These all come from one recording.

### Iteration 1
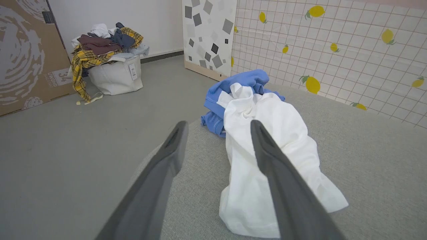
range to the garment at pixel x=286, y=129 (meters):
0.248
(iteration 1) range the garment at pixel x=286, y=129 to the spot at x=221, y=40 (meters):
1.132
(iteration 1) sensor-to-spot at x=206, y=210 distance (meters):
0.212

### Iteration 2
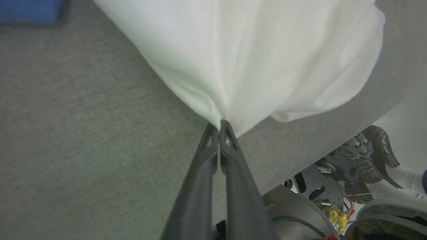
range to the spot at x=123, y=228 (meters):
0.114

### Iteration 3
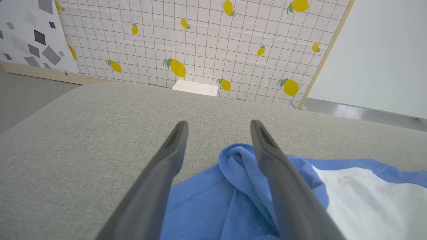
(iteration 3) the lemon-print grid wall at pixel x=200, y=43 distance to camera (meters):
0.772
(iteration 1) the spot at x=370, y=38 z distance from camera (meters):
0.694
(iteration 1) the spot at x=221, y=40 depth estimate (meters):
1.221
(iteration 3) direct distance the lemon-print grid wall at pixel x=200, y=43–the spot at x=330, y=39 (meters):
0.580
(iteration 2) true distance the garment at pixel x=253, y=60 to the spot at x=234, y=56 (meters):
0.013
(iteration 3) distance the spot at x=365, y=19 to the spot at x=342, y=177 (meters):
1.005
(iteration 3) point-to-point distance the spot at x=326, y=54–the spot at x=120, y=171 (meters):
0.907
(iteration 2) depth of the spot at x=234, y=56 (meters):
0.105
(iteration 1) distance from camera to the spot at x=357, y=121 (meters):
0.368
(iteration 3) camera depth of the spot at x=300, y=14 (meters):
0.663
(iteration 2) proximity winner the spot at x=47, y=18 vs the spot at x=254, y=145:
spot at x=47, y=18
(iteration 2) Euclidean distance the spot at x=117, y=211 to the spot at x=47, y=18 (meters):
0.123
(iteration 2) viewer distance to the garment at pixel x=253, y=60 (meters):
0.108
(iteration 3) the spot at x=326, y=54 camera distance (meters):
0.740
